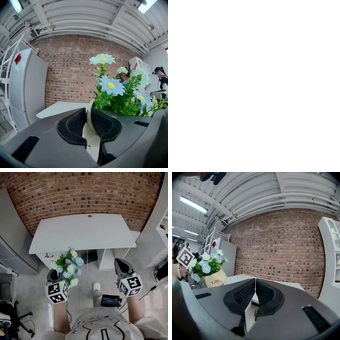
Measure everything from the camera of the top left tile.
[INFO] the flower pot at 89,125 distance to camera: 8.6 centimeters
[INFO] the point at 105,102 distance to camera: 10.5 centimeters
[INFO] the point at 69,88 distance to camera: 98.9 centimeters
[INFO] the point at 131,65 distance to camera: 100.0 centimeters
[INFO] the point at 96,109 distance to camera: 8.8 centimeters
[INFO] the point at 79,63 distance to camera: 102.3 centimeters
